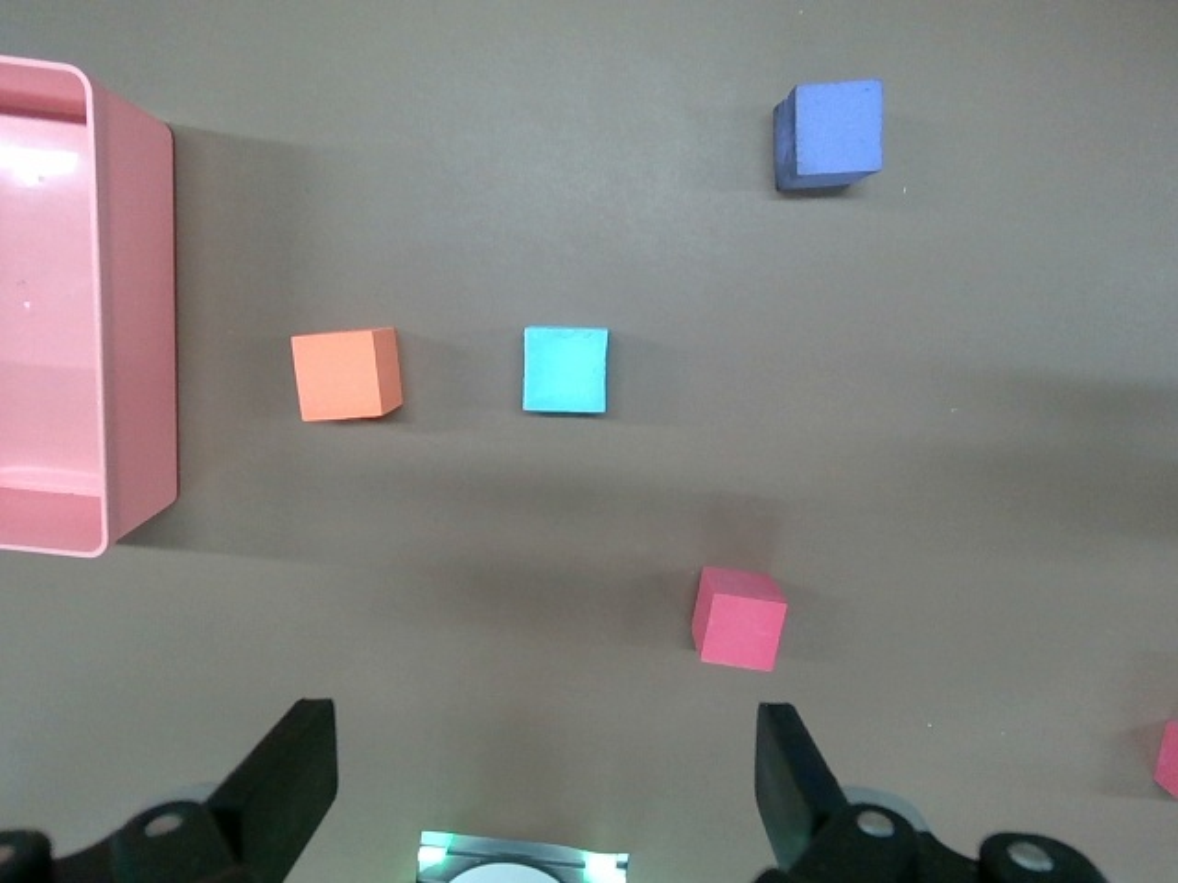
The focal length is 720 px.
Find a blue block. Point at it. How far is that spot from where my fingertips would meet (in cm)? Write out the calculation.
Where the fingertips would meet: pixel (549, 719), depth ≈ 16.4 cm
Blue block: pixel (829, 127), depth ≈ 48.3 cm
Ahead = object depth - fingertip depth = 48.3 - 16.4 = 31.9 cm
Right of the fingertips ≈ 17.0 cm
Down from the fingertips ≈ -28.2 cm
Straight-line distance = √(ahead² + right² + down²) = √(31.9² + 17.0² + (-28.2)²) = 45.8 cm
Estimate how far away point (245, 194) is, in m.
0.548
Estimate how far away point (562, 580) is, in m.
0.611
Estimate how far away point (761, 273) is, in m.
0.560
